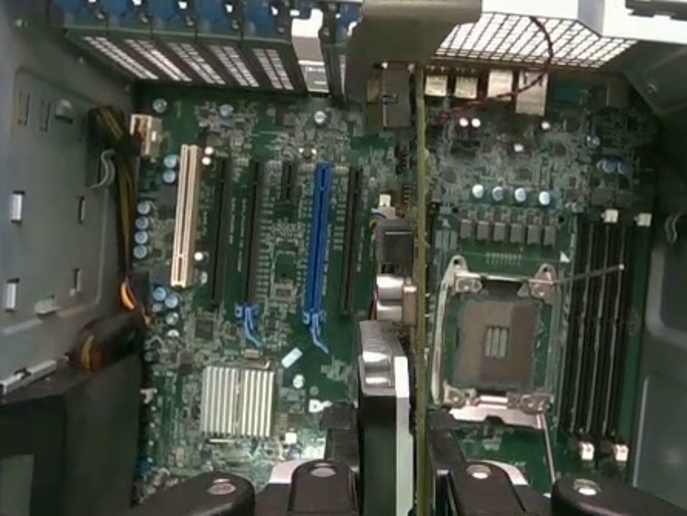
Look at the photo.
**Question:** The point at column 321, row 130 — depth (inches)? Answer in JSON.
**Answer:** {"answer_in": 14.8}

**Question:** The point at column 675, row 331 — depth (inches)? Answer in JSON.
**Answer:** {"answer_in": 13.6}

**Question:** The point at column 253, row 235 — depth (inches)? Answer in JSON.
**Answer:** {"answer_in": 14.9}

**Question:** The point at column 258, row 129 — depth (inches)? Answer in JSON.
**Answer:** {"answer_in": 14.8}

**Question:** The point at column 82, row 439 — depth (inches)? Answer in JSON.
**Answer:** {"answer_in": 11.5}

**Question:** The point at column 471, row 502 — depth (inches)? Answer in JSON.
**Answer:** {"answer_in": 3.9}

